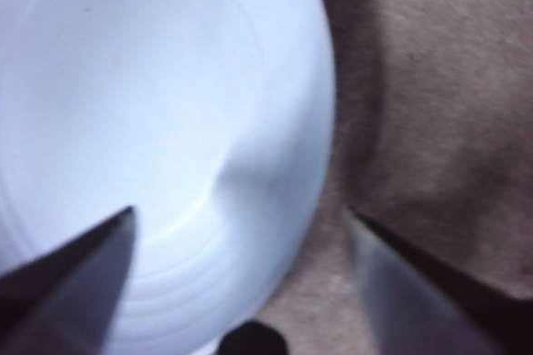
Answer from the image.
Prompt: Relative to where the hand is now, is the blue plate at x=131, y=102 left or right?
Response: left

